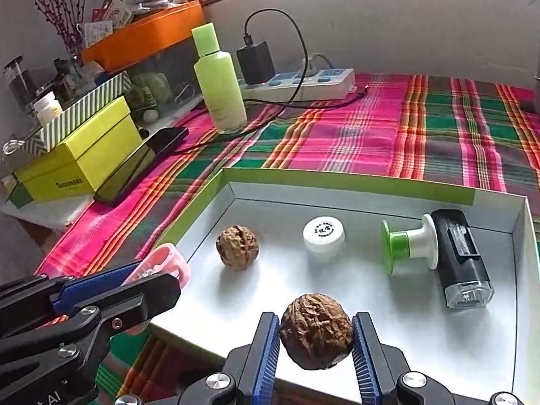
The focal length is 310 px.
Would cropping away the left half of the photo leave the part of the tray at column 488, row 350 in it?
Yes.
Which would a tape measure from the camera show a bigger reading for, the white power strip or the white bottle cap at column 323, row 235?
The white power strip.
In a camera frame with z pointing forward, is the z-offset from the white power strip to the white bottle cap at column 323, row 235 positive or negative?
Negative.
